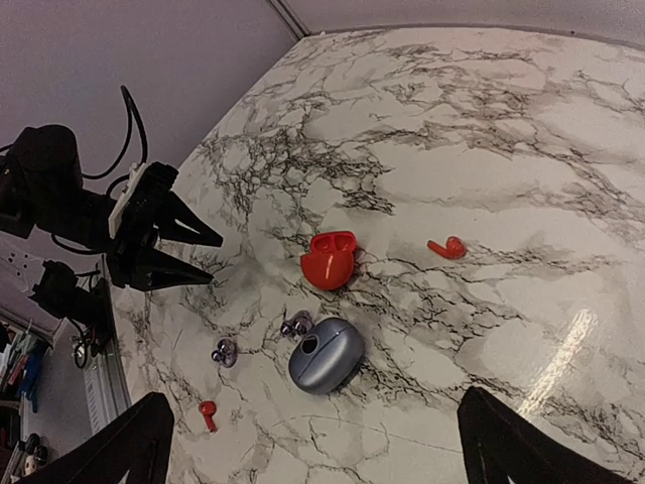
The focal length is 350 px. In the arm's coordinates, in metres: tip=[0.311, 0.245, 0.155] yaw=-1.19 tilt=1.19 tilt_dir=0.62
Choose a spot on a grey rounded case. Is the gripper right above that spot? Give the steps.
Grey rounded case: at (330, 350)
Spot straight below the gripper: (435, 438)
Gap right in the picture ≈ -0.062 m
Gap up in the picture ≈ 0.071 m
Picture right, in the arm's axes = (cos(yaw), sin(yaw)) = (cos(-1.19), sin(-1.19)) = (0.372, -0.928)
Picture up, in the arm's axes = (-sin(yaw), cos(yaw)) = (0.928, 0.372)
Move = gap right × picture right + gap up × picture up = -0.062 × (0.372, -0.928) + 0.071 × (0.928, 0.372) = (0.043, 0.084) m
New position = tip + move = (0.311, 0.245) + (0.043, 0.084) = (0.354, 0.329) m
Distance to move = √(0.043² + 0.084²) = 0.094 m
Lined up (within 0.02 m)? 0.094 ≥ 0.02, so no
